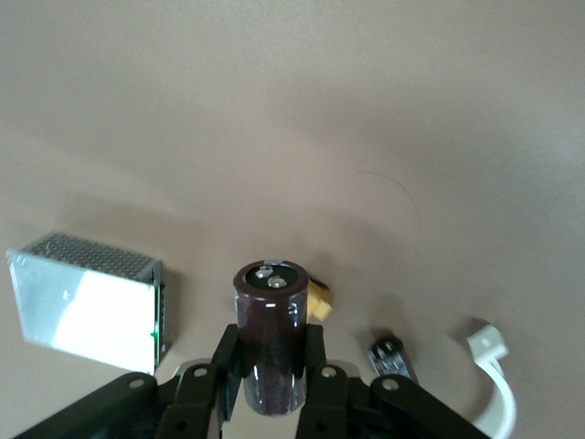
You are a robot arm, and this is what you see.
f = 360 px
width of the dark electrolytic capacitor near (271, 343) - 27 mm
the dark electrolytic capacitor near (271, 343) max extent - 64 mm
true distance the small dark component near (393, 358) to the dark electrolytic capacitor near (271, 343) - 189 mm
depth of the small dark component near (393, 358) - 288 mm
